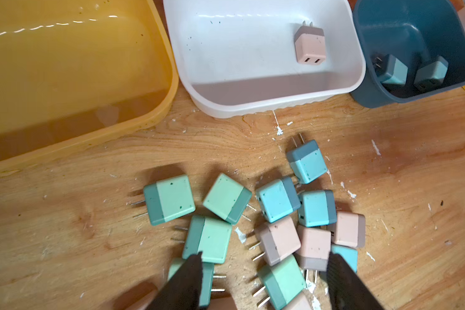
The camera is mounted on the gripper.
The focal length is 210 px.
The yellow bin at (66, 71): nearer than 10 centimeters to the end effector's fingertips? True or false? False
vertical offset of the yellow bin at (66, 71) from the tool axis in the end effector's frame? Up by 4.8 centimeters
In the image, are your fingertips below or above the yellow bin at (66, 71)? Below
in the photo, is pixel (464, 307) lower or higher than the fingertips Lower
